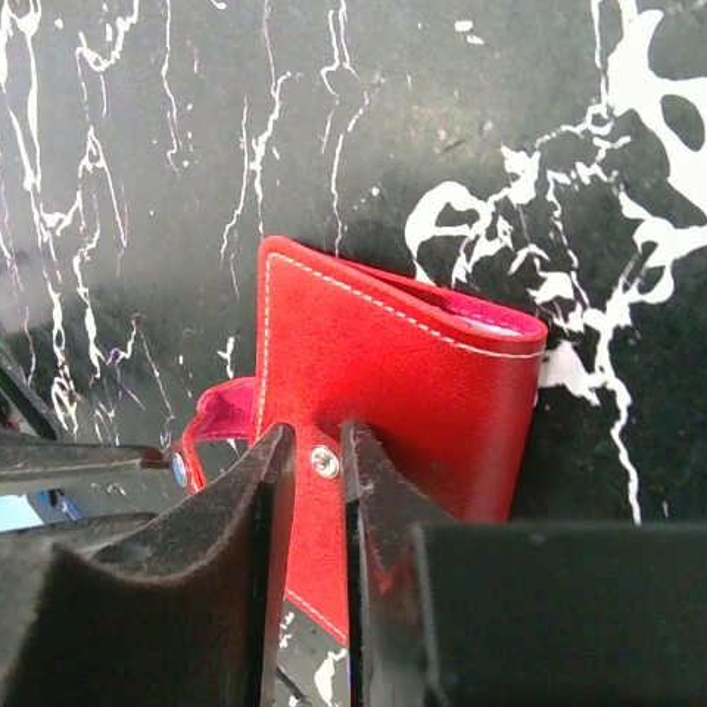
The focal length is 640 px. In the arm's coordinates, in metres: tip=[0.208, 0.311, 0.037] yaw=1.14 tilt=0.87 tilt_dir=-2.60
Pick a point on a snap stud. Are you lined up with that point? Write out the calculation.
Snap stud: at (323, 460)
Where the gripper would land, going straight down: (323, 431)
Offset right in the picture ≈ -0.002 m
Offset up in the picture ≈ -0.010 m
Picture right, in the arm's axes = (cos(yaw), sin(yaw)) = (cos(1.14), sin(1.14)) = (0.418, 0.909)
Picture up, in the arm's axes = (-sin(yaw), cos(yaw)) = (-0.909, 0.418)
Move = offset right * picture right + offset up * picture up = -0.002 * (0.418, 0.909) + (-0.010) * (-0.909, 0.418) = (0.008, -0.006) m
New position = tip + move = (0.208, 0.311) + (0.008, -0.006) = (0.216, 0.305) m
Length of the move = sqrt(0.008^2 + (-0.006)^2) = 0.010 m
Lined up (within 0.02 m)? 0.010 < 0.02, so yes
